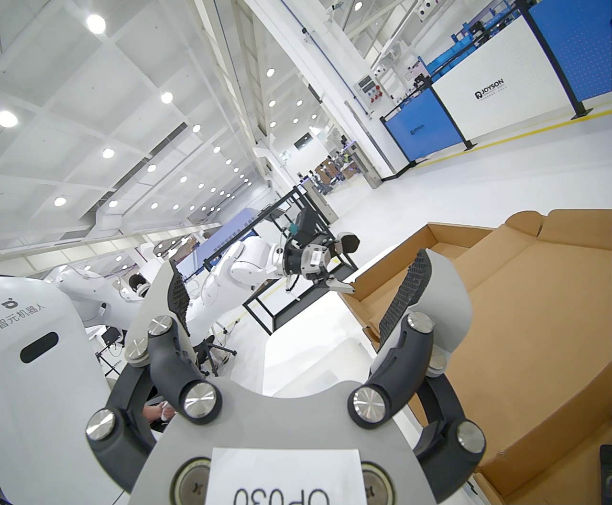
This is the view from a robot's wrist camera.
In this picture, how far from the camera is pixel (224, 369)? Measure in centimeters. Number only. 280.4
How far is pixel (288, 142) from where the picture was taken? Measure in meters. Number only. 5.750
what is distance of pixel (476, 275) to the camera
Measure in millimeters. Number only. 385
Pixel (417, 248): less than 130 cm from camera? Yes.
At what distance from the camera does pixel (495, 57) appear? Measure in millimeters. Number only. 1866
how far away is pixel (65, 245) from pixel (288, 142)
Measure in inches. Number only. 206.1
